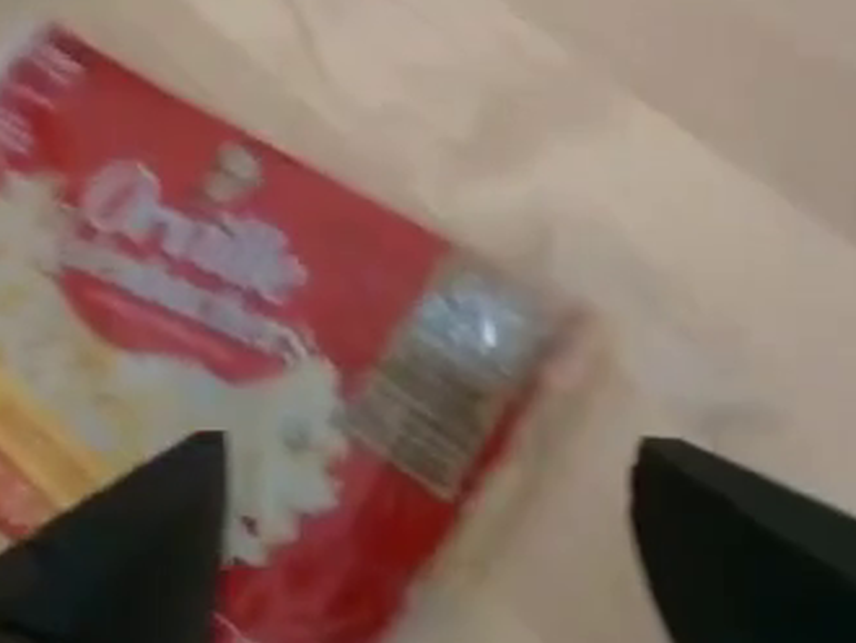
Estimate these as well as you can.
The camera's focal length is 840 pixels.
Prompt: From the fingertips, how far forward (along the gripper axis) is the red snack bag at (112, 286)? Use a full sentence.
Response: The fingertips would draw even with the red snack bag at (112, 286) after a forward move of 6.9 cm.

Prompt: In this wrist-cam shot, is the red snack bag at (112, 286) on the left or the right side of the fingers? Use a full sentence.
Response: The red snack bag at (112, 286) lies to the gripper's left.

